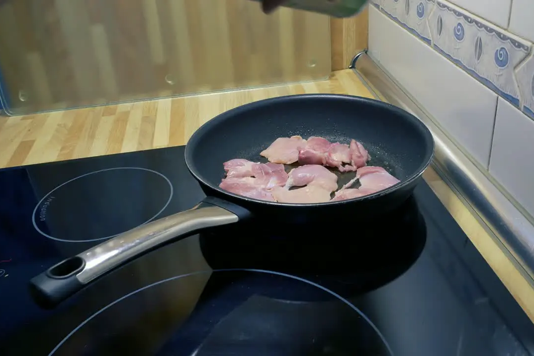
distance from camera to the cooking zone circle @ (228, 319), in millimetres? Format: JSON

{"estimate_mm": 617}

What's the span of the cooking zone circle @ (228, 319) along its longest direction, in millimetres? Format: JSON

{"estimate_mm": 276}

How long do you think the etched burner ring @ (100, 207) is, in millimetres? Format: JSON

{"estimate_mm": 154}

